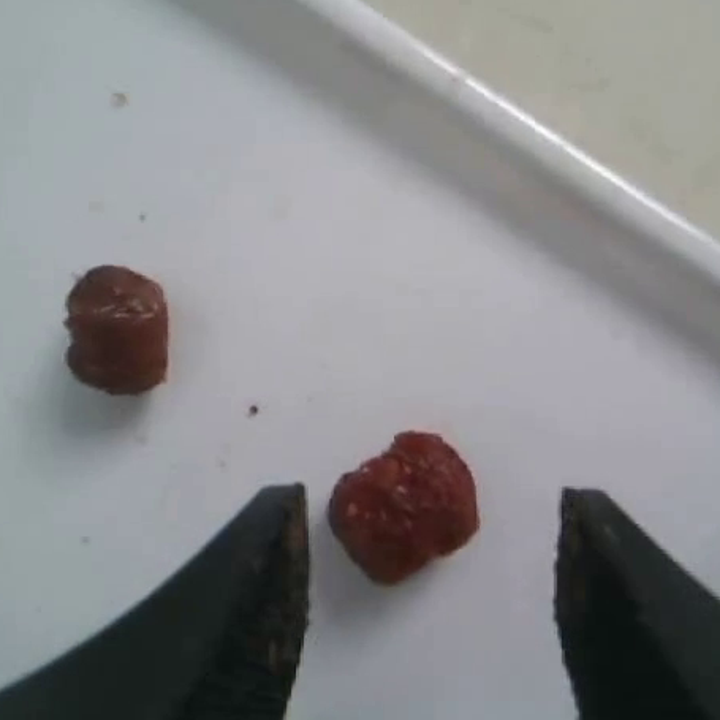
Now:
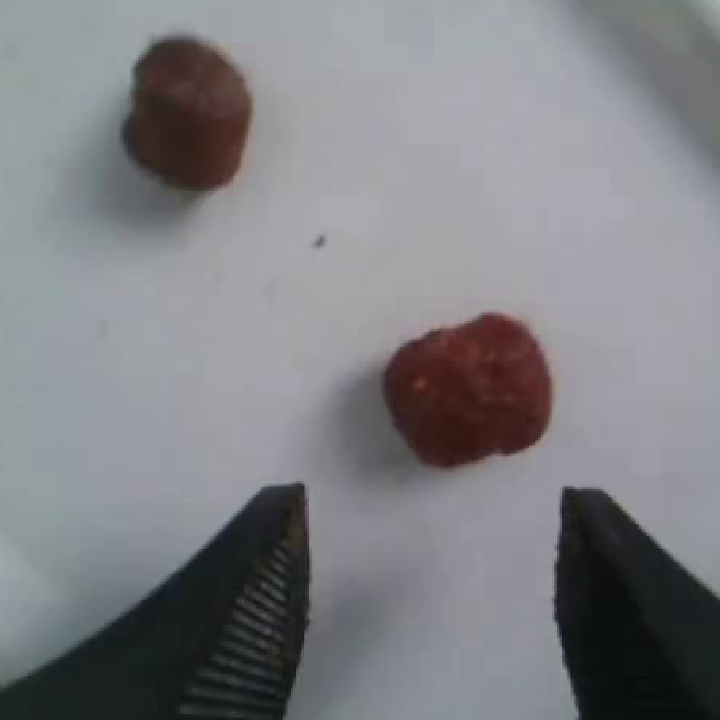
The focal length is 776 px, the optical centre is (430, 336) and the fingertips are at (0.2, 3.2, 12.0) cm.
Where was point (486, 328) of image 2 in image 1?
[399, 445]
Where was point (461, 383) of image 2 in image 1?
[386, 499]
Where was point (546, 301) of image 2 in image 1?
[456, 412]
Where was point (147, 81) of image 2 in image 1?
[79, 311]
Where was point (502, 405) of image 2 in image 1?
[424, 510]
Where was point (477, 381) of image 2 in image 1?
[398, 493]
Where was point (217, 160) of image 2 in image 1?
[150, 359]
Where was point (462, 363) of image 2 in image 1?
[384, 481]
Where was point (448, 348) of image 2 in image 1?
[371, 472]
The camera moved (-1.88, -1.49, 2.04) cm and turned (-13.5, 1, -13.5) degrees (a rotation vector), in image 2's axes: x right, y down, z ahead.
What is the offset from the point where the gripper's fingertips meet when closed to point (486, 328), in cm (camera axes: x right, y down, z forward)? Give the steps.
Same point in image 1: (399, 445)
Lens distortion: small
Corrected for the turn = (399, 445) rotated by (13.5, -1, 13.5) degrees = (383, 251)
Disparity in x = 383 − 486 = -103 px
Pixels from centre = 383 − 430 = -47 px
Depth = (focal length × move right − pixels from centre × move ahead) / disparity = (776 × (-1.88) − (-47) × 2.04) / (-103) = (-1458.88 − (-95.88)) / (-103) = -1363 / (-103) = 13.2 cm
Right of the camera = (x − centre x) × depth / focal length = (486 − 430) × 13.2 / 776 = 1.0 cm
Down from the camera = (y − centre y) × depth / focal length = (328 − 336) × 13.2 / 776 = -0.1 cm
Offset = (right, down, depth) − fingertips = (1.0, -0.1, 13.2) − (0.2, 3.2, 12.0) = (0.8, -3.3, 1.2) cm
Between the fingers? no
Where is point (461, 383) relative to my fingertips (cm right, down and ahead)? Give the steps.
Same point in image 1: (386, 499)
Lens distortion: small
Corrected for the turn = (386, 499) rotated by (13.5, -1, 13.5) degrees = (359, 300)
Disparity in x = 359 − 461 = -102 px
Pixels from centre = 359 − 430 = -71 px
Depth = (focal length × move right − pixels from centre × move ahead) / disparity = (776 × (-1.88) − (-71) × 2.04) / (-102) = (-1458.88 − (-144.84)) / (-102) = -1314.04 / (-102) = 12.9 cm
Right of the camera = (x − centre x) × depth / focal length = (461 − 430) × 12.9 / 776 = 0.5 cm
Down from the camera = (y − centre y) × depth / focal length = (383 − 336) × 12.9 / 776 = 0.8 cm
Offset = (right, down, depth) − fingertips = (0.5, 0.8, 12.9) − (0.2, 3.2, 12.0) = (0.3, -2.4, 0.9) cm
Between the fingers? no
